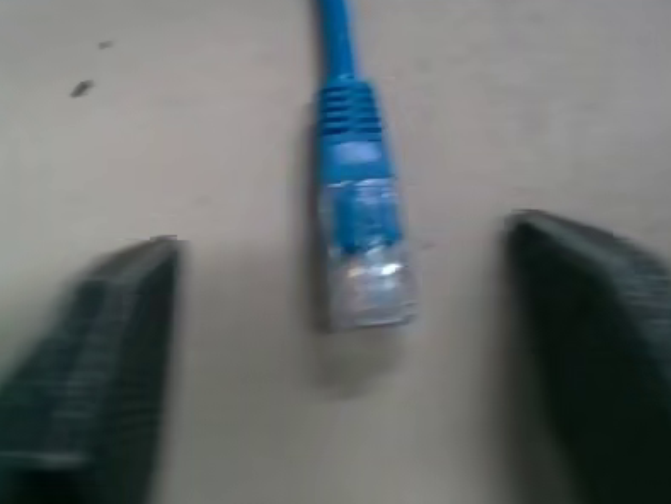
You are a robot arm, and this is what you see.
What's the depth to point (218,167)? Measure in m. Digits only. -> 0.110
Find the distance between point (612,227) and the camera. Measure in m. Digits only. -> 0.100
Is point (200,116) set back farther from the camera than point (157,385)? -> Yes.
